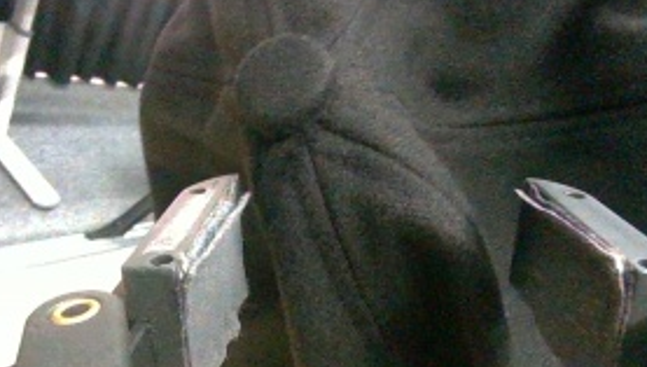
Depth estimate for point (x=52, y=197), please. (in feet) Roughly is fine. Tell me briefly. It's roughly 5 feet from the lens.
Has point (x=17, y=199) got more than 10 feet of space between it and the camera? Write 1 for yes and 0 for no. 0
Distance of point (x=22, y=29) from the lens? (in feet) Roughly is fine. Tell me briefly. The camera is 5 feet from point (x=22, y=29).
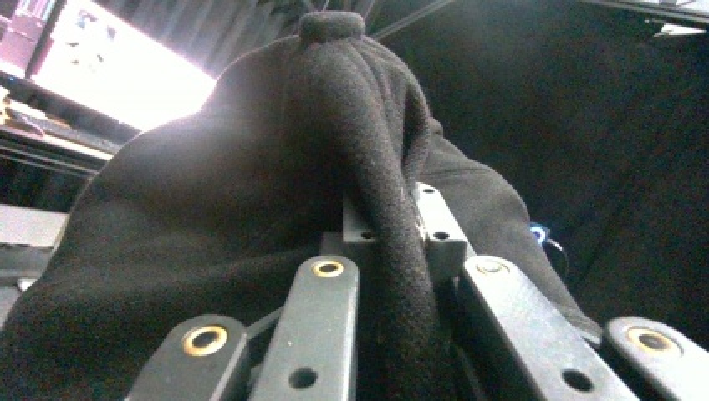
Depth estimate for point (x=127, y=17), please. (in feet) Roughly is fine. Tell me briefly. It's roughly 5 feet from the lens.
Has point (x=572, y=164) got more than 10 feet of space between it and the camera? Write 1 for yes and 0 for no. 0
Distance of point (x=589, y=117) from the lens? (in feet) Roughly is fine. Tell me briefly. The camera is 5 feet from point (x=589, y=117).
